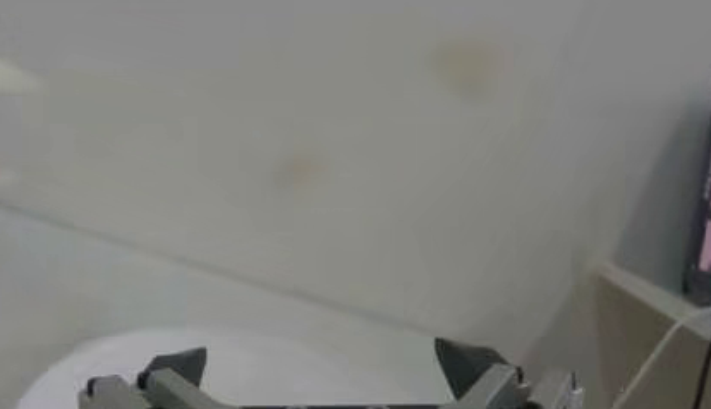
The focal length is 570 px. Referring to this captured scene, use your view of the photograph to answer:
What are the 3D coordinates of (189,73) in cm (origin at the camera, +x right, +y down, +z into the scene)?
(-19.0, -15.0, 63.6)

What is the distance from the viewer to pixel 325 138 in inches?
26.34

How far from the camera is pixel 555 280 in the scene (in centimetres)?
74.4

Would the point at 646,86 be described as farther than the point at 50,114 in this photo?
Yes

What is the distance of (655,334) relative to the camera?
63.1 cm

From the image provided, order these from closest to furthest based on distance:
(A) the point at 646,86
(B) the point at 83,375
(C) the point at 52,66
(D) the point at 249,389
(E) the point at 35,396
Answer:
(E) the point at 35,396 → (B) the point at 83,375 → (D) the point at 249,389 → (C) the point at 52,66 → (A) the point at 646,86

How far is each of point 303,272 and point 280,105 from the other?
202 millimetres

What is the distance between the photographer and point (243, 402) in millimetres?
414

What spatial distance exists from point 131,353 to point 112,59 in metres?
0.373

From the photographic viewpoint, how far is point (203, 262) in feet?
2.196

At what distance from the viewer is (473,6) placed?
2.193 ft

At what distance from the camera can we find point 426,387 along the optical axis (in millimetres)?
566

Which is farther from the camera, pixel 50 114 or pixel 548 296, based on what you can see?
pixel 548 296

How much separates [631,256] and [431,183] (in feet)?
0.920

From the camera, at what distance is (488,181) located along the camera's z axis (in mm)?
707

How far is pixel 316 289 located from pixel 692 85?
51.6 cm

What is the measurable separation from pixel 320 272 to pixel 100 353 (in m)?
0.345

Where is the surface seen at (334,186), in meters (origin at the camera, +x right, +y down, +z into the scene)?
(-0.028, -0.021, 0.680)

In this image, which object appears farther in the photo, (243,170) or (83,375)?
(243,170)

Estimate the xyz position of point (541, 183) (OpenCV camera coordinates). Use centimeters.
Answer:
(22.5, -2.6, 71.8)

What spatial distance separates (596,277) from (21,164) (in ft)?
2.351

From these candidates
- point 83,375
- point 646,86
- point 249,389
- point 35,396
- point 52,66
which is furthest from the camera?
point 646,86

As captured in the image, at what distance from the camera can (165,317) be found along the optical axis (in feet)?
1.681
